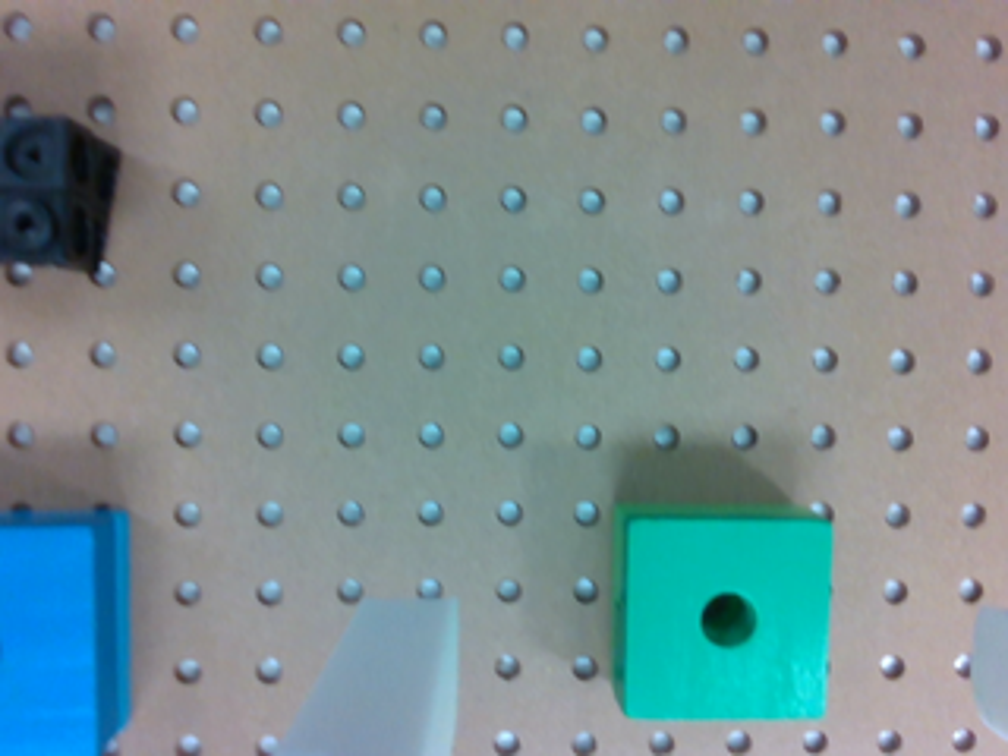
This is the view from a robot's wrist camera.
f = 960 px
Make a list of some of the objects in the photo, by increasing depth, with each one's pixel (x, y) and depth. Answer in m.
1. black plastic block: [58, 181], 0.260 m
2. blue cube: [64, 578], 0.277 m
3. green cube: [719, 612], 0.308 m

